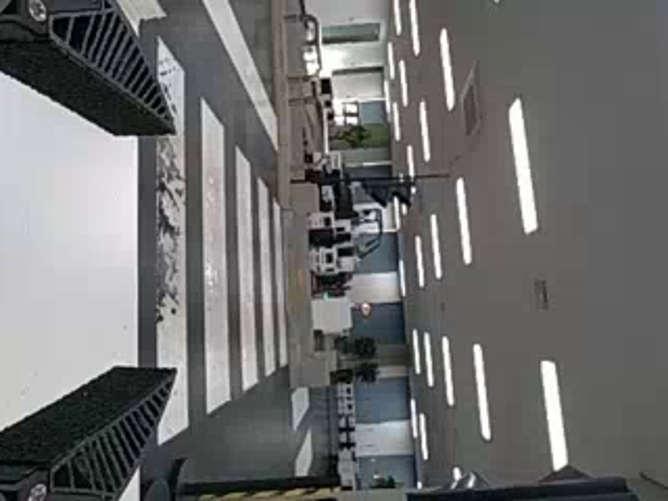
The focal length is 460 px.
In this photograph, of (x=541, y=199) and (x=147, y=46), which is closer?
(x=147, y=46)

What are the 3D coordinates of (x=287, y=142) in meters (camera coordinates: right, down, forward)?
(-0.709, -1.631, 6.877)

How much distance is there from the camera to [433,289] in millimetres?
9463

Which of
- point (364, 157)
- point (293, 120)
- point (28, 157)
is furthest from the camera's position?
point (364, 157)

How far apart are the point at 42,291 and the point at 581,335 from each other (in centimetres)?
365.9

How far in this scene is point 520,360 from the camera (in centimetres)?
464.8

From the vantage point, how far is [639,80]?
8.255 feet

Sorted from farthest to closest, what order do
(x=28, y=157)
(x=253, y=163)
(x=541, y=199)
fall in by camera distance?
(x=253, y=163) → (x=541, y=199) → (x=28, y=157)

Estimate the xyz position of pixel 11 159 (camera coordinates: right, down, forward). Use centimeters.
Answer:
(-29.2, -8.2, 40.9)

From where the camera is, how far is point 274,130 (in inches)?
256.65

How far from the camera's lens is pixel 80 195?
0.506 metres

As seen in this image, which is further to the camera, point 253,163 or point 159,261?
point 253,163

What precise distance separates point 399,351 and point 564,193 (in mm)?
10938

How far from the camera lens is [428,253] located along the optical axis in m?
9.713

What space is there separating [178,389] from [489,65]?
4.603 meters

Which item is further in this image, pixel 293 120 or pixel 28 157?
pixel 293 120

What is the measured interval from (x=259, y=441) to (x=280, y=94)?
15.830ft

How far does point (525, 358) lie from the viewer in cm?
451.2

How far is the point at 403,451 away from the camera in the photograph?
1322.2cm

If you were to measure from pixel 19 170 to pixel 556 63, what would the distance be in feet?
12.855

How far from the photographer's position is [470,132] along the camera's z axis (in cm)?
585.2

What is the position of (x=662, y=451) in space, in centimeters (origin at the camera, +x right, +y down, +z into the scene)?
(183.9, 112.8, 250.3)

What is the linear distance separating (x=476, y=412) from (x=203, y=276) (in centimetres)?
496.3
